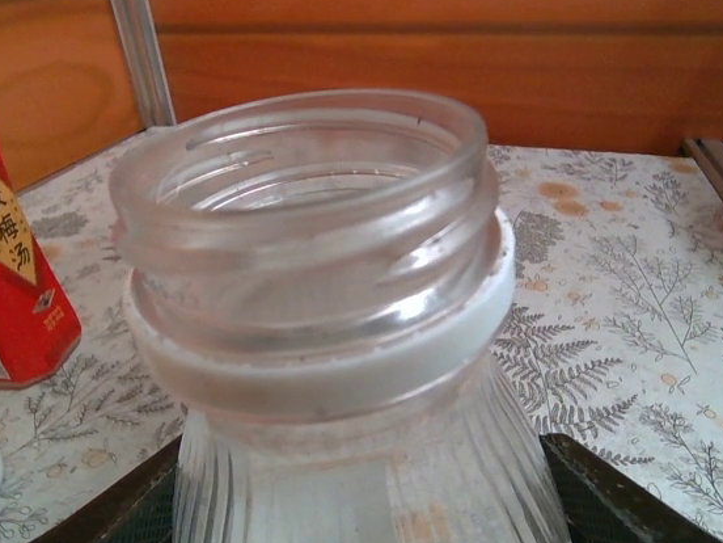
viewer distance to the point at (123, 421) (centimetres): 27.8
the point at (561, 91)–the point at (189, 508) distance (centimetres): 65.8
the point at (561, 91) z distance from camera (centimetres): 62.0
